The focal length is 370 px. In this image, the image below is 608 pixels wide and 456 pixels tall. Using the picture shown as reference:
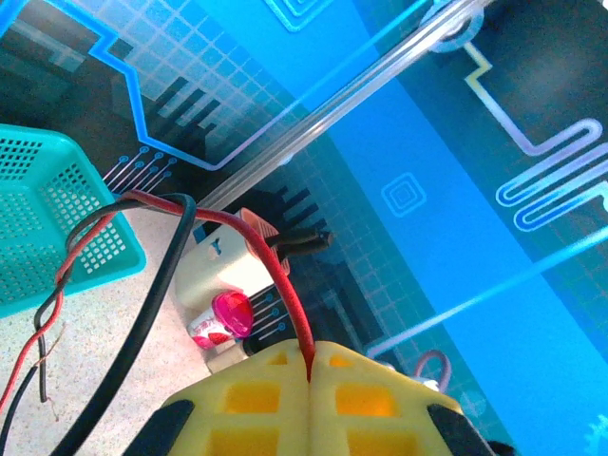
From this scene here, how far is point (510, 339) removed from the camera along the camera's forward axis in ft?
2.099

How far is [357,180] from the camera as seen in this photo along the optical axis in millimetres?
811

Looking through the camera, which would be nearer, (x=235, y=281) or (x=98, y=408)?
(x=98, y=408)

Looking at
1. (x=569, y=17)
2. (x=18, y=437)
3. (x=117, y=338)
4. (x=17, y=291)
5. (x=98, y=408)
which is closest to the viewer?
(x=98, y=408)

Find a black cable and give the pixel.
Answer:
(157, 295)

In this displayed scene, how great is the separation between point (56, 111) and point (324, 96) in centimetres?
51.1

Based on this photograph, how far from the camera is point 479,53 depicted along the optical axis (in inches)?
28.48

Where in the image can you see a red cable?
(285, 285)

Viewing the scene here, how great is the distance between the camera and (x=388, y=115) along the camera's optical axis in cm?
79.6

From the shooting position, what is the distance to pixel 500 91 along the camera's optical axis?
2.287 feet

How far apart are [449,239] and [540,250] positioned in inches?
5.88

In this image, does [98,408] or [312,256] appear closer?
[98,408]

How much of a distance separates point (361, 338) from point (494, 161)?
1.420 ft

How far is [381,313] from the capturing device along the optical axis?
751 mm

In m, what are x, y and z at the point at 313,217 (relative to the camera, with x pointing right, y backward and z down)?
(0.023, -0.849, -0.024)

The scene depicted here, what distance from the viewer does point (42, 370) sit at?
46.7 cm

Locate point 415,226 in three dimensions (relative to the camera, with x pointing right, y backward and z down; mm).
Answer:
(224, -741, -2)

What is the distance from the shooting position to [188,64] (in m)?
0.605

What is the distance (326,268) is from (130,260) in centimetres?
40.3
